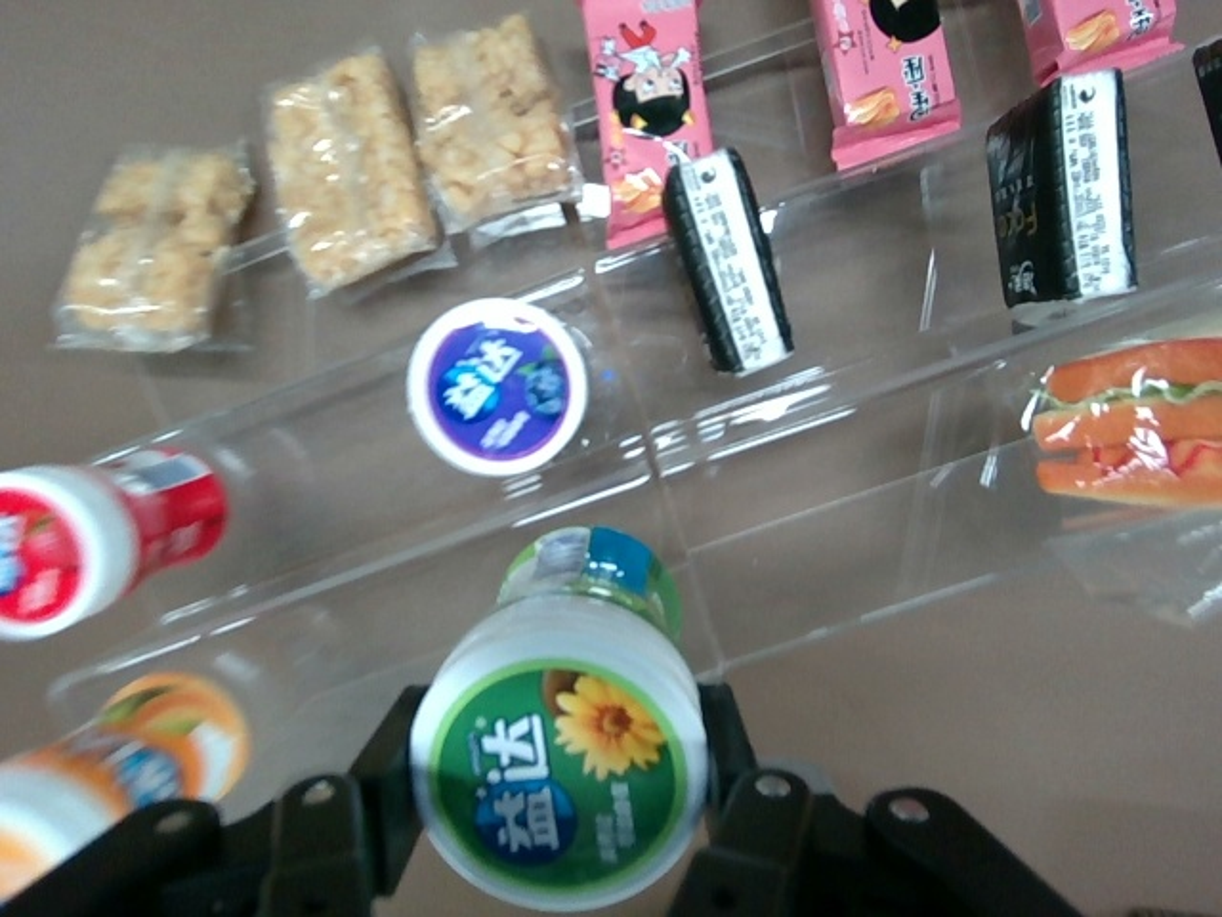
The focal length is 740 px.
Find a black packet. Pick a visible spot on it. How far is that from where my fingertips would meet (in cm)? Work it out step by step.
Where the fingertips would meet: pixel (573, 712), depth ~ 15.5 cm
Black packet: pixel (1058, 148), depth ~ 24.5 cm
Forward = object depth - fingertip depth = 24.5 - 15.5 = 9.0 cm
Right of the fingertips ~ 15.7 cm
Down from the fingertips ~ -15.8 cm
Total distance = sqrt(forward**2 + right**2 + down**2) = sqrt(9.0**2 + 15.7**2 + (-15.8)**2) = 24.0 cm
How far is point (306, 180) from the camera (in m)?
0.356
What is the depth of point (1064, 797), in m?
0.419
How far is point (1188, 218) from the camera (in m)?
0.376
